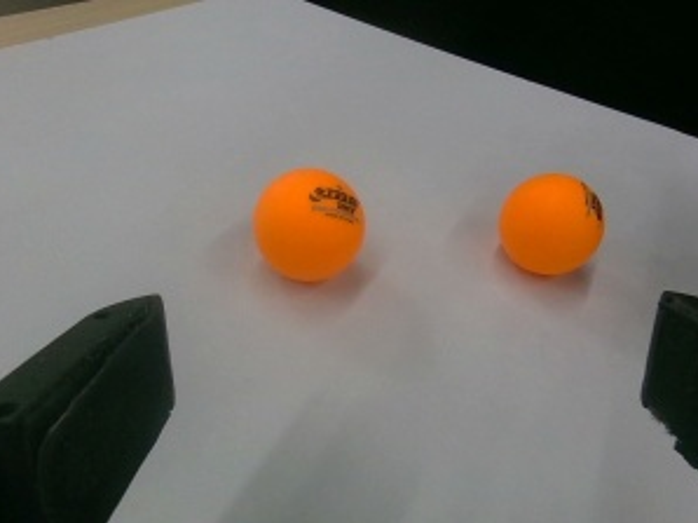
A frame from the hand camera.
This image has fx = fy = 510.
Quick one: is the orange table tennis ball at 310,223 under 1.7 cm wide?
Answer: Nope.
